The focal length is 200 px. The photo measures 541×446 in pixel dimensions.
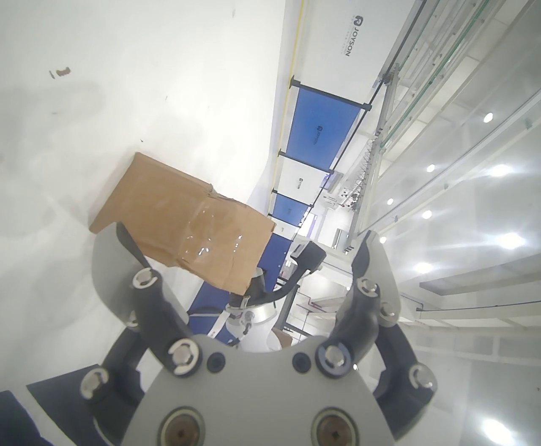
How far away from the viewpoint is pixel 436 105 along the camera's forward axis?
4.256 m

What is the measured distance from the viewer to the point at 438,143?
439.2cm

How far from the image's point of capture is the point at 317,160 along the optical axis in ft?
12.398

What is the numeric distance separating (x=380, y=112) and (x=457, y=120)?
1602 millimetres

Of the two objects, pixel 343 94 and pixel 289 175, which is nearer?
pixel 343 94

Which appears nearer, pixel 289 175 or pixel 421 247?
pixel 289 175

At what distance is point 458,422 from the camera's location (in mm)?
2798

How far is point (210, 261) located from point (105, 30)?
16.9 centimetres

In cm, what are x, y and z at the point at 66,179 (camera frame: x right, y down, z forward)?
(-13.4, -2.9, 13.0)

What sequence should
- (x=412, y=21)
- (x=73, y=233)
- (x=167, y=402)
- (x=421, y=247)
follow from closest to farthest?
(x=167, y=402), (x=73, y=233), (x=412, y=21), (x=421, y=247)

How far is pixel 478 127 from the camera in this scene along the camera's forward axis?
351.6cm

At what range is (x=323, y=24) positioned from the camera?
2164 mm

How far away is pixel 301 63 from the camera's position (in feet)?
8.524

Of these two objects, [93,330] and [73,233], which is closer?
[73,233]

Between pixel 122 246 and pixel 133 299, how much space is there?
28 mm

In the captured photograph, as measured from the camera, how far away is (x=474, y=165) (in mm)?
3570

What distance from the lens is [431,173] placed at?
4.498 metres

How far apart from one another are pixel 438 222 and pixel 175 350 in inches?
241.44

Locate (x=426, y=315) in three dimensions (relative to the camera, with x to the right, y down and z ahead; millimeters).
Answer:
(3613, 2051, 4269)

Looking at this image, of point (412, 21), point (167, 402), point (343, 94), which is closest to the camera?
point (167, 402)

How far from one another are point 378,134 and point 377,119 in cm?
36.0

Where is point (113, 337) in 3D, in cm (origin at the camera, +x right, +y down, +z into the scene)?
(-19.6, 15.1, 25.4)

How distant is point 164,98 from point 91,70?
0.072 metres
